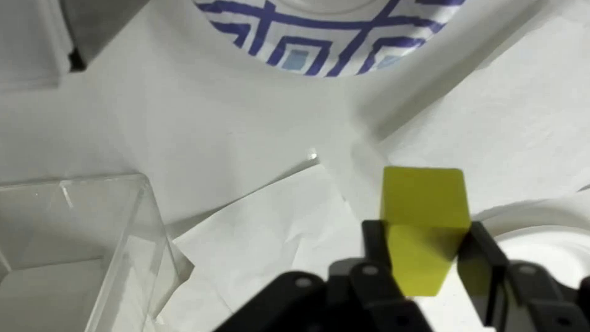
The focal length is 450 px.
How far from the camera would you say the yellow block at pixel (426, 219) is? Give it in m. 0.157 m
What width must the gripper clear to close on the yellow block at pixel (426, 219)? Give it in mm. 28 mm
